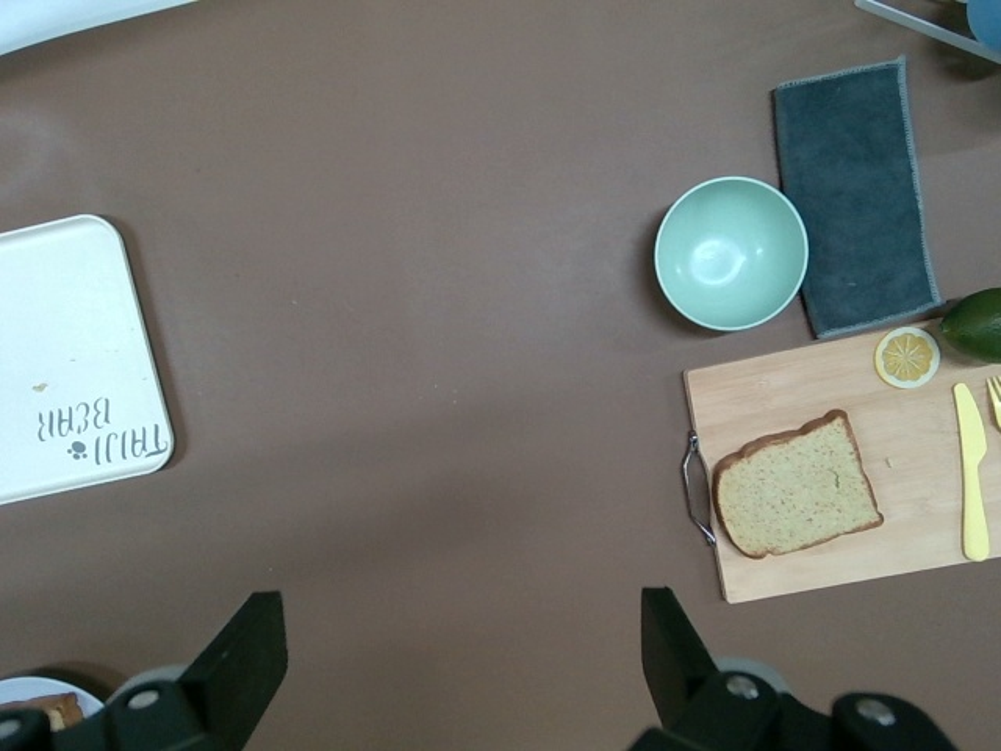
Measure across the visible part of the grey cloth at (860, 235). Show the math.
Actual size ≈ 24.0 cm
Endpoints: (835, 72), (874, 326)
Size in the image = √((874 - 835)² + (326 - 72)²) = 257 px
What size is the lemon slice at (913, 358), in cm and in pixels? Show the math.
Actual size ≈ 5.9 cm
Endpoints: (875, 358), (939, 358)
Size in the image = 939 - 875 = 64 px
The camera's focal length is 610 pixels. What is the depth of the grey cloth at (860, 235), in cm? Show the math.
Depth = focal length · actual size / size in the image = 610 · 24.0 / 257 = 57.0 cm
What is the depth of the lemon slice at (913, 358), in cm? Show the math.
Depth = focal length · actual size / size in the image = 610 · 5.9 / 64 = 56.2 cm
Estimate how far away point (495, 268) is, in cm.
58.9
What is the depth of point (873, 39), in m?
0.557
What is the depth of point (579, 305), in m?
0.589
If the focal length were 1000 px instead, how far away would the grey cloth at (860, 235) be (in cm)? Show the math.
Depth = focal length · actual size / size in the image = 1000 · 24.0 / 257 = 93.4 cm
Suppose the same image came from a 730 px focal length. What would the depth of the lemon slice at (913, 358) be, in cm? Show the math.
Depth = focal length · actual size / size in the image = 730 · 5.9 / 64 = 67.3 cm
